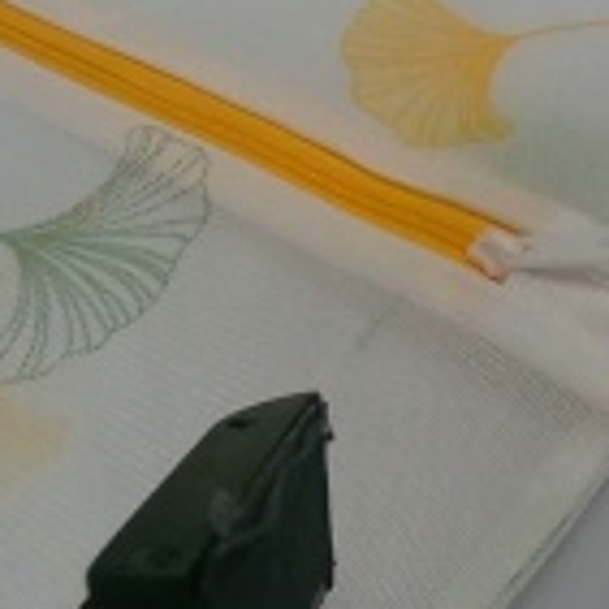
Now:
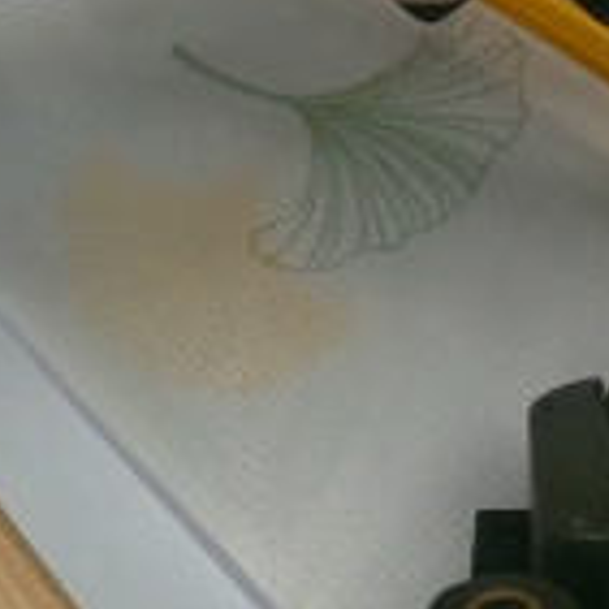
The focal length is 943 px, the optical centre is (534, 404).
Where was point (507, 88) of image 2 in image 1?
[197, 203]
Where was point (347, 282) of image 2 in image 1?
[60, 392]
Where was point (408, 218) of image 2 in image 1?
[112, 327]
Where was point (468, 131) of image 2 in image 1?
[164, 244]
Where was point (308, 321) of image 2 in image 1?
[25, 432]
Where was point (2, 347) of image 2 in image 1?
out of view
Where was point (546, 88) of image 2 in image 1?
[231, 199]
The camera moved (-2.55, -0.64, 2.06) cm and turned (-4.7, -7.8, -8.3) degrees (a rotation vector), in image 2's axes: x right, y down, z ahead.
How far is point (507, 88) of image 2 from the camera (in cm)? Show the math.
Same point in image 1: (197, 203)
Lens distortion: small
Corrected for the turn = (197, 203) rotated by (4.7, 7.8, 8.3) degrees = (367, 92)
Parallax in x = 367 - 507 = -140 px
Pixels from centre = 367 - 534 = -167 px
Depth = (focal length × move right - pixels from centre × move ahead) / parallax = (943 × (-2.55) - (-167) × 2.06) / (-140) = (-2404.65 - (-344.02)) / (-140) = -2060.63 / (-140) = 14.7 cm
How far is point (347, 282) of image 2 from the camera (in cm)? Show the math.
Same point in image 1: (60, 392)
Lens distortion: small
Corrected for the turn = (60, 392) rotated by (4.7, 7.8, 8.3) degrees = (220, 261)
Parallax in x = 220 - 347 = -127 px
Pixels from centre = 220 - 534 = -314 px
Depth = (focal length × move right - pixels from centre × move ahead) / parallax = (943 × (-2.55) - (-314) × 2.06) / (-127) = (-2404.65 - (-646.84)) / (-127) = -1757.81 / (-127) = 13.8 cm
